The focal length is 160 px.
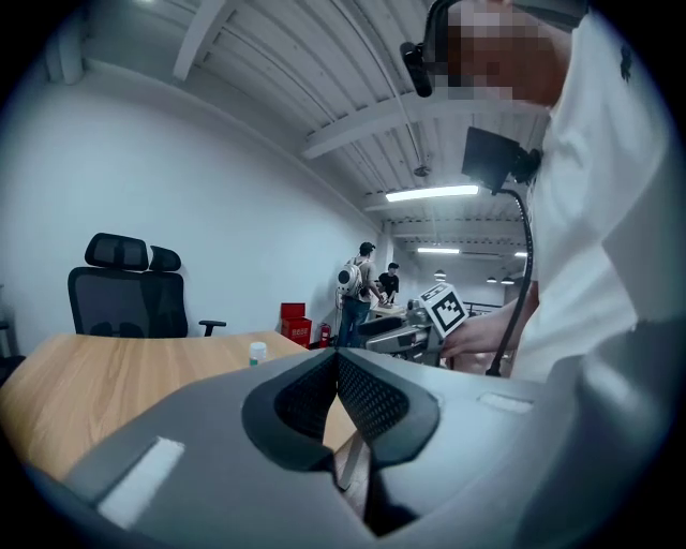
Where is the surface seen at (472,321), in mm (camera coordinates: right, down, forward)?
(247, 91, 253)

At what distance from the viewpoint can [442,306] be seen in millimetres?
249

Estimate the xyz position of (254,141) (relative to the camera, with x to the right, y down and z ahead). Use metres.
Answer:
(-0.776, -1.178, 1.095)

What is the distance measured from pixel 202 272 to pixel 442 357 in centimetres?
144.4

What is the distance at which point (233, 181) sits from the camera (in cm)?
105.6

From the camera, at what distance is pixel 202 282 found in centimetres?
99.6

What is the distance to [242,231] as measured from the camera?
3.981ft

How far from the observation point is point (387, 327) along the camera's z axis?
1.078ft

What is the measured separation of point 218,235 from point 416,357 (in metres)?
1.417

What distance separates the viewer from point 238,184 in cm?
109.8

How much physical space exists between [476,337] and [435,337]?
8.8 cm

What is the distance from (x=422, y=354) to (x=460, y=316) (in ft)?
0.312

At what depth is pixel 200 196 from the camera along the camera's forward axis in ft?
2.893

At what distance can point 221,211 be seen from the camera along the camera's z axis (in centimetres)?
103.7

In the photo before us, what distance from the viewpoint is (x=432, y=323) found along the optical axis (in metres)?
0.247

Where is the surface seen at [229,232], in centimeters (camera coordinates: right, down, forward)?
(-89.6, -33.1, 112.5)
